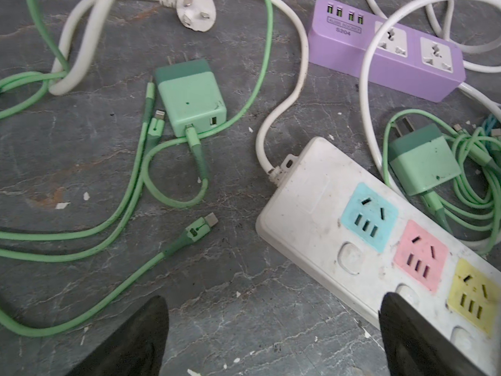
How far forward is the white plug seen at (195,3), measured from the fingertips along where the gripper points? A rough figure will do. 194 millimeters from the fingertips.
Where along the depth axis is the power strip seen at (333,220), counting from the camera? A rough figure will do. 163 millimeters, roughly.
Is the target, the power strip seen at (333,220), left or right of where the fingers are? right
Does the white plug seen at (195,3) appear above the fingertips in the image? Yes.
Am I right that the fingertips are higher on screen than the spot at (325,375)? Yes.
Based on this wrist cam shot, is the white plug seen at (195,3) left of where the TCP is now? yes
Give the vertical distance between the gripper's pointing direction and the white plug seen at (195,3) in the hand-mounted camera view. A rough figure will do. 112 millimeters up in the tool frame.
